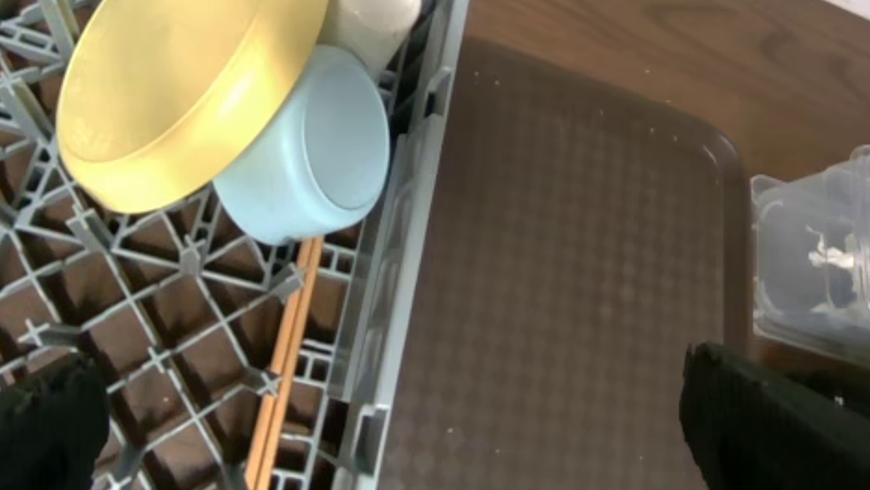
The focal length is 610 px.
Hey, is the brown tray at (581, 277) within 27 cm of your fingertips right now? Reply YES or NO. NO
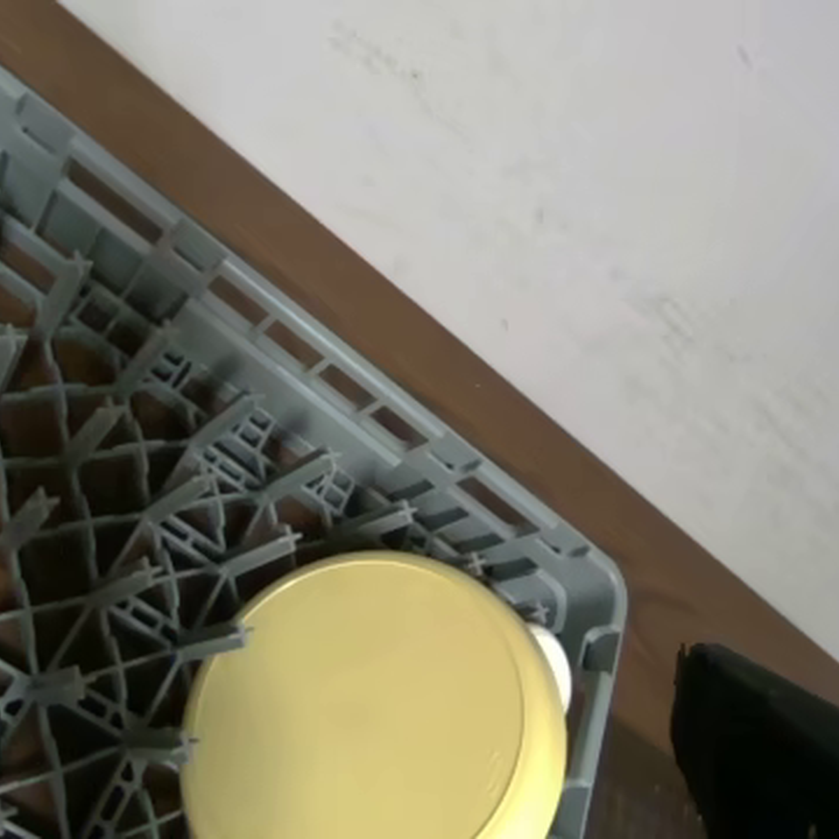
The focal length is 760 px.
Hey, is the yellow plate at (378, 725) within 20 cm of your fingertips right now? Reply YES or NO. NO
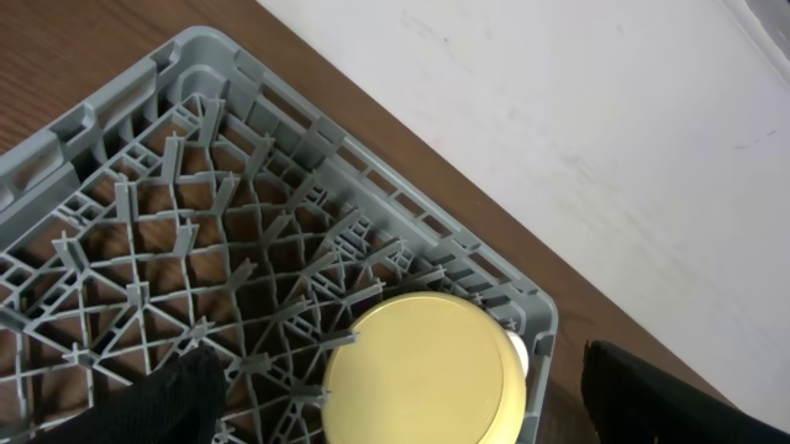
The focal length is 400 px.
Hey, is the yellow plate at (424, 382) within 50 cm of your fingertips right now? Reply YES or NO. YES
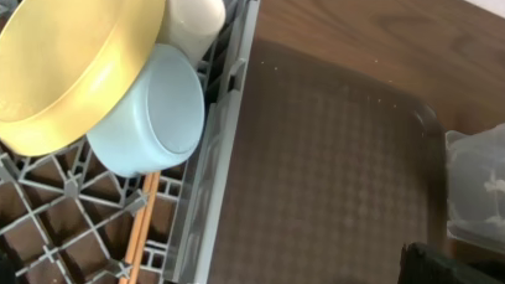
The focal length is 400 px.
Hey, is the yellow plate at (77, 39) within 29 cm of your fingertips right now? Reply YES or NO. YES
